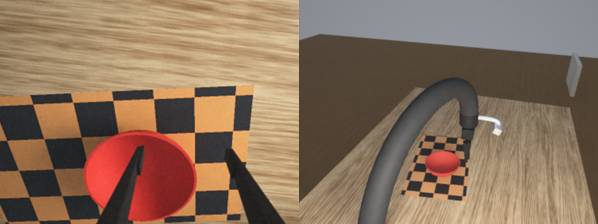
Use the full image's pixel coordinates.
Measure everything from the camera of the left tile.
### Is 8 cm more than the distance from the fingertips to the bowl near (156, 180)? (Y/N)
N

